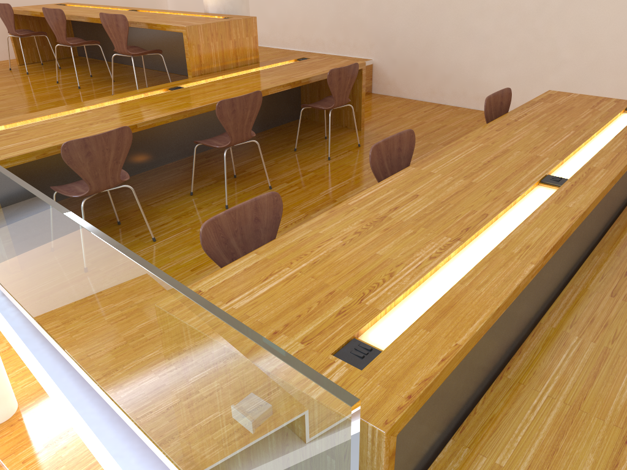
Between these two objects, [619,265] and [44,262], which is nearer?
[44,262]

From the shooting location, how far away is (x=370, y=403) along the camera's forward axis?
1.18m

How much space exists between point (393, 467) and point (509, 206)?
122 centimetres

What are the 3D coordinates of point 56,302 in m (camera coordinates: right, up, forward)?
(-1.00, -0.26, 2.12)

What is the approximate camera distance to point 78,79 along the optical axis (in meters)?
5.44

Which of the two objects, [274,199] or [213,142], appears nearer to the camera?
[274,199]

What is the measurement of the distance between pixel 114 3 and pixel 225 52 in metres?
3.87

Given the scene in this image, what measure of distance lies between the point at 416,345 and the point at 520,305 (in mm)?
546

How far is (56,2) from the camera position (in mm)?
6824

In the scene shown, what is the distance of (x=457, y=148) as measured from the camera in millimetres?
2657

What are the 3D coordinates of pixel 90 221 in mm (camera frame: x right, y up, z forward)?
(-1393, 82, 3399)

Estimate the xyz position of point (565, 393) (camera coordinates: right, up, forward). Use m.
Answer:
(0.75, -0.47, 1.62)

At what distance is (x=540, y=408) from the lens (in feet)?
5.14

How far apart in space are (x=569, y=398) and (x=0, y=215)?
2228 millimetres

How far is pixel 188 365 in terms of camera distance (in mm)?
1400

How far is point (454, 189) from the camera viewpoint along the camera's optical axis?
2.21m

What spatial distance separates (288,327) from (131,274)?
17.5 inches

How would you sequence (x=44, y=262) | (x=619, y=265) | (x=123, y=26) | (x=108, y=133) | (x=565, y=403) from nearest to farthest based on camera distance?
(x=565, y=403) → (x=44, y=262) → (x=619, y=265) → (x=108, y=133) → (x=123, y=26)

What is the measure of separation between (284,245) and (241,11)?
3896mm

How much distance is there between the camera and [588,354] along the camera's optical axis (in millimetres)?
1770

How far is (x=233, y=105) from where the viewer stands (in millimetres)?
3313

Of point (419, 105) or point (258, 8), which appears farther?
point (258, 8)

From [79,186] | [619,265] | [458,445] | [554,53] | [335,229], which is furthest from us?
[554,53]
